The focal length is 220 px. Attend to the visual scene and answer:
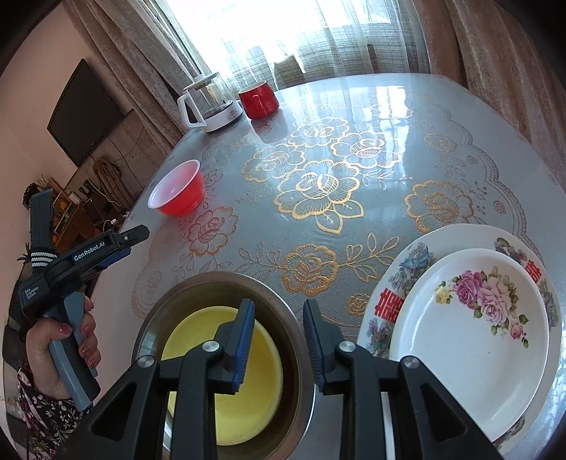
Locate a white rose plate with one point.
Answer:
(474, 340)

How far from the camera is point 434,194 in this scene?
20.1cm

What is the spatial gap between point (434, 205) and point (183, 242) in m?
0.344

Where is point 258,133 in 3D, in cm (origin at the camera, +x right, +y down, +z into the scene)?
(-4.4, -25.5, 43.7)

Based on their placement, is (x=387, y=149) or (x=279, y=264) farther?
(x=387, y=149)

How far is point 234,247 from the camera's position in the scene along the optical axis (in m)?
0.265

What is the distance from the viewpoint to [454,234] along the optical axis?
0.133 m

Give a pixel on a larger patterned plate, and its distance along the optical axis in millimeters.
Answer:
(407, 269), 140 millimeters

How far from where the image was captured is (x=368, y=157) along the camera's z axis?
27.2 cm

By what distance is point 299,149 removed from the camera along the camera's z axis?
0.339 meters

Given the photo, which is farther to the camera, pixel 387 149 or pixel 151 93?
pixel 151 93

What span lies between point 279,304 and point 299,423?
0.265 feet

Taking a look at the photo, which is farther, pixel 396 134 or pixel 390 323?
pixel 396 134

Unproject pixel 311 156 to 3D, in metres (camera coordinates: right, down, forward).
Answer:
(0.052, -0.142, 0.317)

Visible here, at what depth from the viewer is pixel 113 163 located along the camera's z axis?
1308 mm

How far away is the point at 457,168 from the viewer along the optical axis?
0.672 feet

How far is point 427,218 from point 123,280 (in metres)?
0.476

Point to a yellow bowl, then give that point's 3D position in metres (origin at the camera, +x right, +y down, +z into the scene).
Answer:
[254,392], at (-0.017, 0.104, 0.130)

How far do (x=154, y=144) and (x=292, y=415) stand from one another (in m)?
1.601

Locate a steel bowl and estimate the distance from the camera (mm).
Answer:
(294, 318), 134 mm

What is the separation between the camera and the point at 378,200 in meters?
0.227
